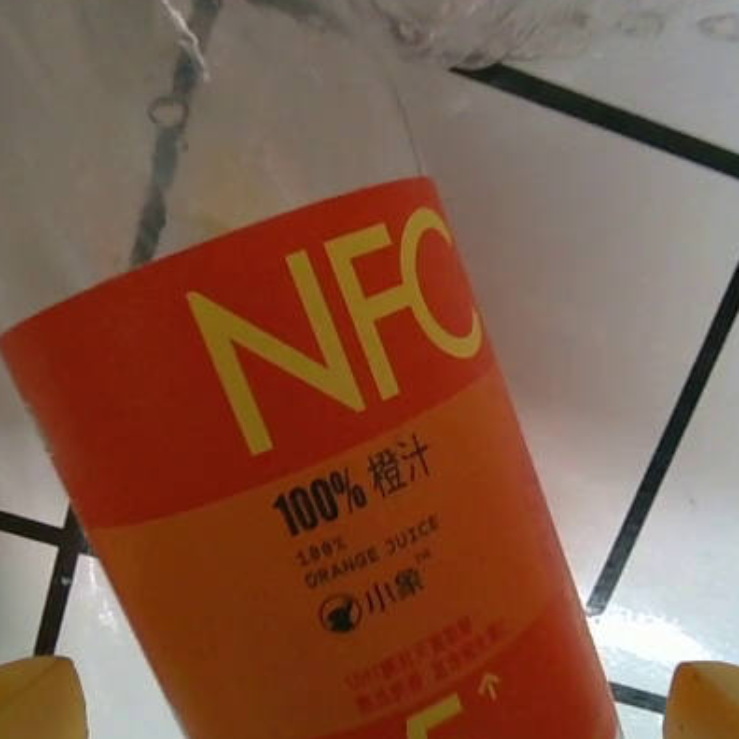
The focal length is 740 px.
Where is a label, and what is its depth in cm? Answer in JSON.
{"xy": [275, 407], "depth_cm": 7.1}
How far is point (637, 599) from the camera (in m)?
0.144
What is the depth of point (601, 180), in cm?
12.3
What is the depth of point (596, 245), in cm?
12.6
